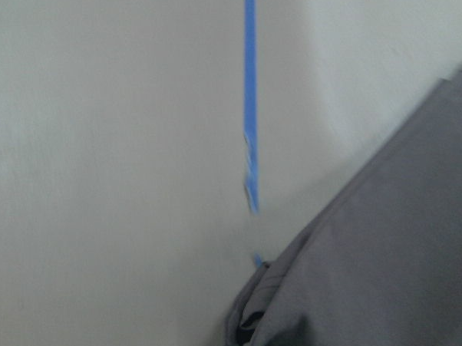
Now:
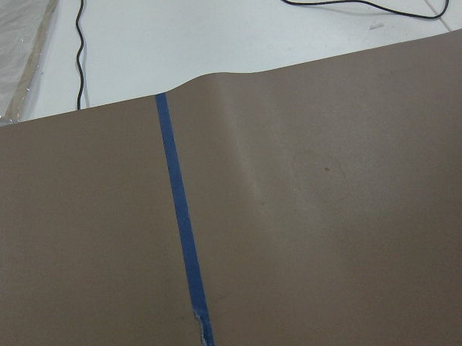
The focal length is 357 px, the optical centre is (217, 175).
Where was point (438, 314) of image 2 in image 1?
out of view
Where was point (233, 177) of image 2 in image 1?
[302, 40]
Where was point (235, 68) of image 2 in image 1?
out of view
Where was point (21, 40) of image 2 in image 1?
out of view
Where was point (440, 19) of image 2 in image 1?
out of view
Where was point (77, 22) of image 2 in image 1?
out of view
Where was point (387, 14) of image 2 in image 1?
out of view
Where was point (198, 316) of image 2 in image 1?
[247, 136]
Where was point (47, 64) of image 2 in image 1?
out of view
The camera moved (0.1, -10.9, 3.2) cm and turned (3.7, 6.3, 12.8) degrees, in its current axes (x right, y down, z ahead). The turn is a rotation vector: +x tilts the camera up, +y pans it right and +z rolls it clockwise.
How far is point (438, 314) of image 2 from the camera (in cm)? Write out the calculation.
Match in image 1: out of view, so can't triangulate
Estimated depth ≈ 23.2 cm
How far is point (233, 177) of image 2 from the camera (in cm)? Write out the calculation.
Match in image 1: (302, 40)
Lens distortion: small
Corrected for the turn = (302, 40) rotated by (-3.7, -6.3, -12.8) degrees = (232, 57)
Parallax in y = 57 - 177 = -120 px
Pixels from centre = 57 - 175 = -118 px
Depth = (focal length * move down - pixels from centre * move ahead) / parallax = (357 * (-10.9) - (-118) * 3.2) / (-120) = (-3891.3 - (-377.6)) / (-120) = -3513.7 / (-120) = 29.3 cm
